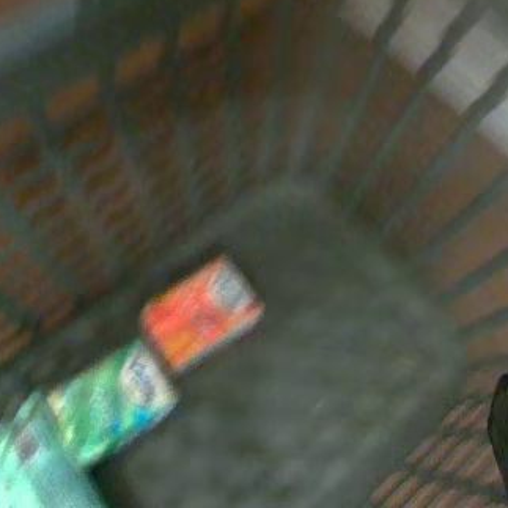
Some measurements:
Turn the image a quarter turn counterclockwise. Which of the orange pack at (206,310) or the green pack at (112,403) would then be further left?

The orange pack.

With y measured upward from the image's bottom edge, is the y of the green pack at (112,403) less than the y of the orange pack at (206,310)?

Yes.

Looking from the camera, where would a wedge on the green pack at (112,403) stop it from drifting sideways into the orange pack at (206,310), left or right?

Right.

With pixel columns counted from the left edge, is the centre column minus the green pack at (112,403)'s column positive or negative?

Positive.

